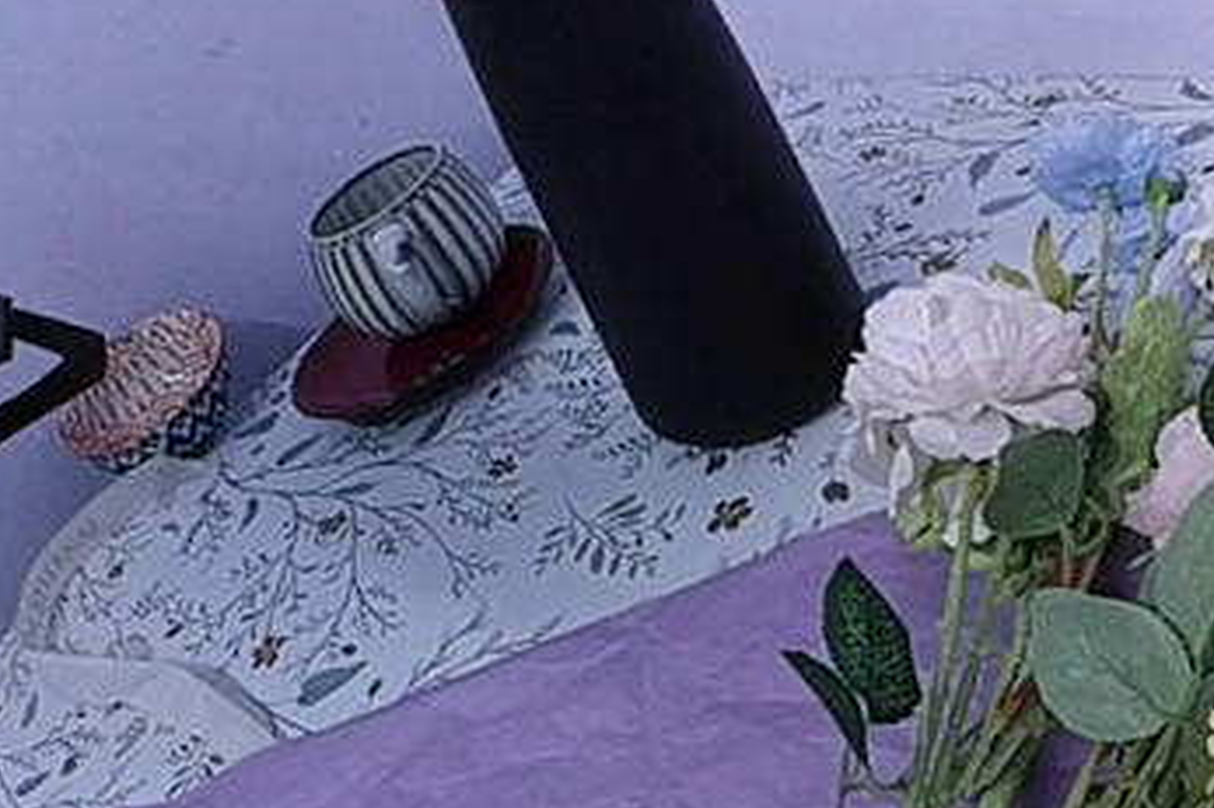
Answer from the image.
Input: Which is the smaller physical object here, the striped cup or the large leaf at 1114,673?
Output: The large leaf.
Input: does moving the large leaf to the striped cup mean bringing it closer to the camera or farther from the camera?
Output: Farther.
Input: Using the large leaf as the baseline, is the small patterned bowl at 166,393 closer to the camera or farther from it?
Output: Farther.
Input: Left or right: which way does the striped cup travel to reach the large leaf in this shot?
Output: Right.
